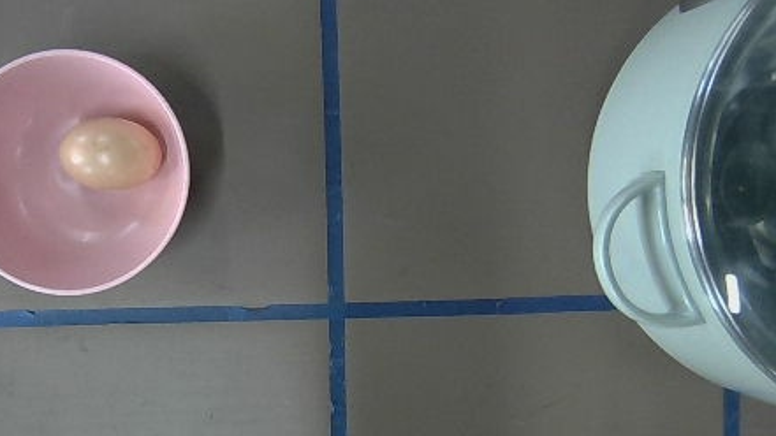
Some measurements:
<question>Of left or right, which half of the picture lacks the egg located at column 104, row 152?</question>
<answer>Right</answer>
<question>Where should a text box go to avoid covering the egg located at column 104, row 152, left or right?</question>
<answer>Right</answer>
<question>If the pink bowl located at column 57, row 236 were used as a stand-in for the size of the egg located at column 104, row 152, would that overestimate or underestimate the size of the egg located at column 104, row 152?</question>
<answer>Overestimate</answer>
